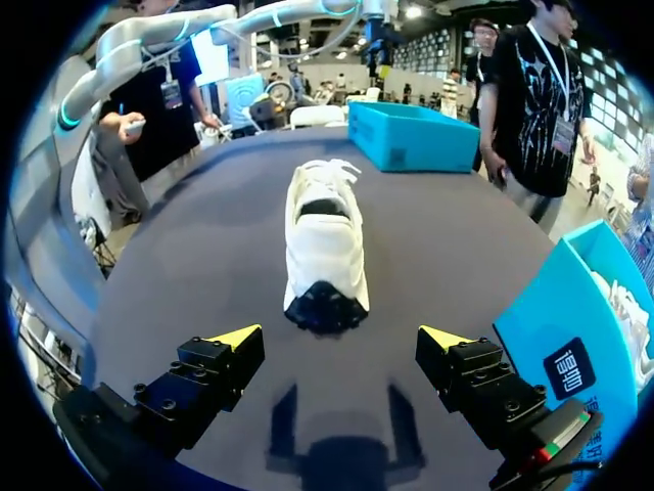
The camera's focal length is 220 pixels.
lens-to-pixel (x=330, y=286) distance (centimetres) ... 16.5
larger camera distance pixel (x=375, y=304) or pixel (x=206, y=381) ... pixel (x=375, y=304)
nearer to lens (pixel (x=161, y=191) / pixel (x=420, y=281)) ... pixel (x=420, y=281)
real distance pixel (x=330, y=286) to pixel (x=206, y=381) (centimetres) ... 11.5
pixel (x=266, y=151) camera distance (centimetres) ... 63.6
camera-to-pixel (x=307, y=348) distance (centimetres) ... 19.9
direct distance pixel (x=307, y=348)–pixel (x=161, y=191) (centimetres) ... 67.7
